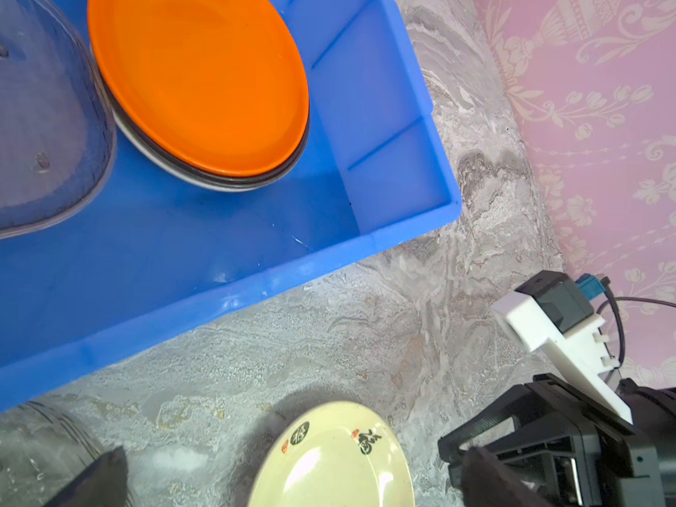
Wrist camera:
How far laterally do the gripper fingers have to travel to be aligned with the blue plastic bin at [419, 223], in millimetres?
82 millimetres to the right.

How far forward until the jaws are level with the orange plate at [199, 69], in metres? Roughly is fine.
0.21 metres.

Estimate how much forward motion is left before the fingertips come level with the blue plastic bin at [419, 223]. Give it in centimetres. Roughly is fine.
15 centimetres.

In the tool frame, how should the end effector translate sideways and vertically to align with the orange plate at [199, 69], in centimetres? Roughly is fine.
6 centimetres to the left, 10 centimetres up.

